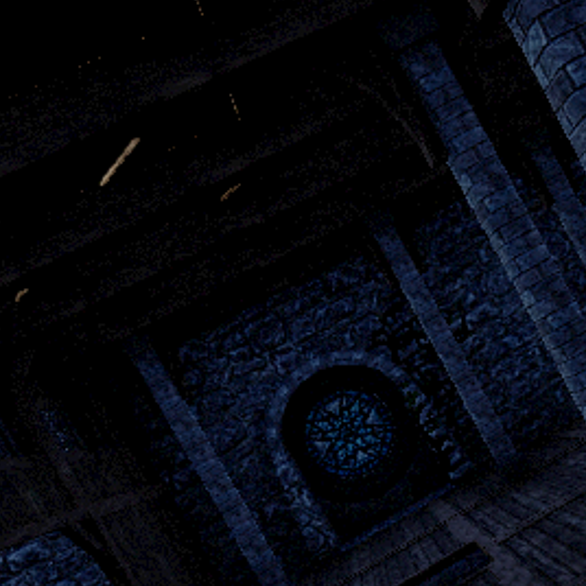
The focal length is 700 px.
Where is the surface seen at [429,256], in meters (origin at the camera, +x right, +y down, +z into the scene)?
(3.07, -0.78, 15.39)

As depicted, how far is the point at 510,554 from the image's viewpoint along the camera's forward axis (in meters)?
7.91

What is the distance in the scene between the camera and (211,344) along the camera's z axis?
15.4 meters

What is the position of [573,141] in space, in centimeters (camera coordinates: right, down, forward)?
(173, -93, 420)

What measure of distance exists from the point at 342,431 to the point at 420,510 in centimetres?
274

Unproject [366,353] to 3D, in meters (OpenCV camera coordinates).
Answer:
(1.64, 1.30, 15.02)

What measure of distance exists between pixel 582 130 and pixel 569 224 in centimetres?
915

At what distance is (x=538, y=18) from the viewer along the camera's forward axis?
13.4 feet

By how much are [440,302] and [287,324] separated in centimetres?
333

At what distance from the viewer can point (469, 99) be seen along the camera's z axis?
670 centimetres

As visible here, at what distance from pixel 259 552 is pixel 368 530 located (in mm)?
4108

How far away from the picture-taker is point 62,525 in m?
9.58

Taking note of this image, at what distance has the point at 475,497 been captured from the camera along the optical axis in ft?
40.3

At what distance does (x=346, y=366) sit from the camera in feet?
50.3

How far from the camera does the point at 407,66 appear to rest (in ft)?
22.1

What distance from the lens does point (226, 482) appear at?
12.2 metres
